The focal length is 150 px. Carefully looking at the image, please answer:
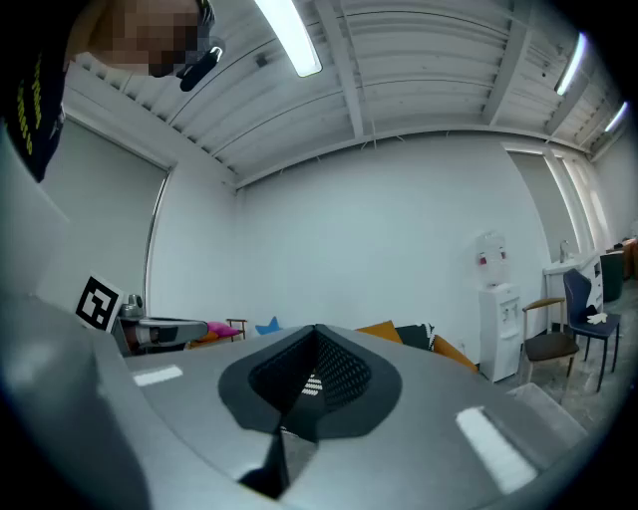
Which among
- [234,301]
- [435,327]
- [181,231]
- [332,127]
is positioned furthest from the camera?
[234,301]

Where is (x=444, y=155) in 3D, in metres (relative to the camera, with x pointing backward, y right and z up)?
(-1.247, 1.423, 1.117)

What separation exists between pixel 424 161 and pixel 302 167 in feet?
4.890

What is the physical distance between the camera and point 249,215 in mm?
2012

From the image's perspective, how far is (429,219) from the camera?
1.240 meters

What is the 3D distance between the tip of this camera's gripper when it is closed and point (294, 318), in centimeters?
158.7

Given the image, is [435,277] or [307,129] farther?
[307,129]

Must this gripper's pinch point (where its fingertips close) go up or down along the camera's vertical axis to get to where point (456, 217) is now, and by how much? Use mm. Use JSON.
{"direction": "up", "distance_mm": 400}

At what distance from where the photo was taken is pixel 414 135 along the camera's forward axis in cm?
140.2

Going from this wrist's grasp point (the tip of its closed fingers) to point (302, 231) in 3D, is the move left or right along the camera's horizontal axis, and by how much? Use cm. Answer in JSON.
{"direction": "left", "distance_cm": 18.4}

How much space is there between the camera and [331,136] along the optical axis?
5.014 feet

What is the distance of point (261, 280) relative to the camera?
175.6 centimetres

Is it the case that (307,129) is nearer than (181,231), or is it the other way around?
(181,231)

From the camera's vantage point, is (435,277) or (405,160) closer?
(435,277)

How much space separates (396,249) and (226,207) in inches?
84.94

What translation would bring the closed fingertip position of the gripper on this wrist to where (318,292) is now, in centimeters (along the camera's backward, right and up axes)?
(-138.8, -0.3, -34.2)

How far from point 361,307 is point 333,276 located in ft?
1.307

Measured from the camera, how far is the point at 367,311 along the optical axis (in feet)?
4.276

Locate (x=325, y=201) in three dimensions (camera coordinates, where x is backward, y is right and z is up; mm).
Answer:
(-1646, 67, 584)

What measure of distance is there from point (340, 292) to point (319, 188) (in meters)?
1.195

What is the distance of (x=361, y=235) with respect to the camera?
4.751 ft

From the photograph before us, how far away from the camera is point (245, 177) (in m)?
1.913

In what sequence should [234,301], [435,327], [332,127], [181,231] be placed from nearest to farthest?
[435,327] → [181,231] → [332,127] → [234,301]

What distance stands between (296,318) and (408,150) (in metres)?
2.281

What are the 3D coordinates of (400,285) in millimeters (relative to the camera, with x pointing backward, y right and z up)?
(-1246, 725, -288)

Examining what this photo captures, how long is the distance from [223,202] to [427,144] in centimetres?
270.0

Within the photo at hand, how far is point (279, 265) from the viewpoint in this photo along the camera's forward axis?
1.701 metres
